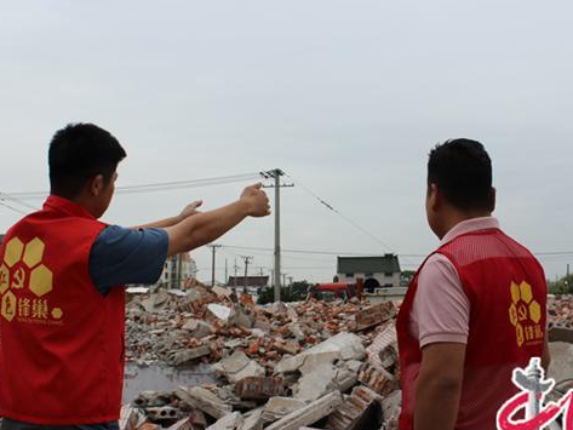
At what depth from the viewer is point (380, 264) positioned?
4336cm

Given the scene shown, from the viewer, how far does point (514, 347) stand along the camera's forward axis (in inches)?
70.8

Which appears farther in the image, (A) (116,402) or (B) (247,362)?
(B) (247,362)

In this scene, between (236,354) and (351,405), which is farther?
(236,354)

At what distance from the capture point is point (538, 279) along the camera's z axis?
191cm

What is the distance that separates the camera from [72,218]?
6.71 feet

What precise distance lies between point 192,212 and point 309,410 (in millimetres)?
3742

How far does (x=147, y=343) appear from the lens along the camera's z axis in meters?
12.0

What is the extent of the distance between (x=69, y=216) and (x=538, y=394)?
1466 millimetres

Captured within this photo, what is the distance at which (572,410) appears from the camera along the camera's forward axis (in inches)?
87.9

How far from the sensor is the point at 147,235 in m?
2.03

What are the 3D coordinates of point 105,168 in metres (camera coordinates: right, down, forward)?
(-0.56, -0.14, 2.10)

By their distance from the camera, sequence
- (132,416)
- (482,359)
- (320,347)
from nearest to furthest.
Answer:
(482,359) < (132,416) < (320,347)

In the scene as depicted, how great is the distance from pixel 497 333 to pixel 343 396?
4.63m

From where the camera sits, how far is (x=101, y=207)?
2.13m

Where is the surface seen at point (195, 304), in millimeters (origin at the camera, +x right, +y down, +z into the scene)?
(-2046, 2026, 15322)

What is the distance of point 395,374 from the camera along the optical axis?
688 centimetres

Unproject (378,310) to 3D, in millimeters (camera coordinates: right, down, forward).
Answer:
(1396, 1450, 10136)

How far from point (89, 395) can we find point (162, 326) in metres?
11.9

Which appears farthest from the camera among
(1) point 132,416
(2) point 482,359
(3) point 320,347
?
(3) point 320,347

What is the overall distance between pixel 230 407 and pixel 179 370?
3297 mm

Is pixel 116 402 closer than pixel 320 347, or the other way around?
pixel 116 402

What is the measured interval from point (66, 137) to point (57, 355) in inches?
25.6
